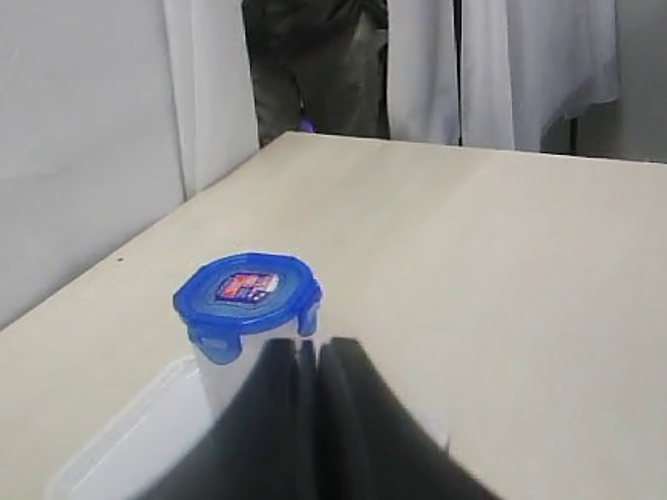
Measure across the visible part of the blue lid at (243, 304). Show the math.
Physical size ≈ 8.2 cm
Opposite edges: (187, 324), (314, 280)
Size in pixels = √((314 − 187)² + (324 − 280)²) = 134 px
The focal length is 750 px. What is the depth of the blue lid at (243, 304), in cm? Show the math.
Distance = focal length × physical size / size in pixels = 750 × 8.2 / 134 = 45.9 cm
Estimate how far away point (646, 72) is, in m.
2.340
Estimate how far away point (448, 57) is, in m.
1.172
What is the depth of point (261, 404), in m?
0.091
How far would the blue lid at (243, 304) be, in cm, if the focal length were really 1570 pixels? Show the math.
Distance = focal length × physical size / size in pixels = 1570 × 8.2 / 134 = 96.1 cm
